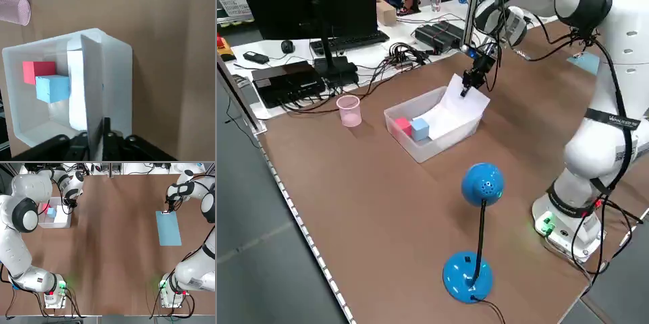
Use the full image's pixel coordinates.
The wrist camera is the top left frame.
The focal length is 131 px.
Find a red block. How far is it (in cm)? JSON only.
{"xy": [37, 70], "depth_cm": 33.8}
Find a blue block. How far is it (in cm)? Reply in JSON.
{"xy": [52, 88], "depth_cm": 31.1}
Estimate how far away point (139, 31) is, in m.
0.229
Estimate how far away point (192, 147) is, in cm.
20.6
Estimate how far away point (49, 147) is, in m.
0.091
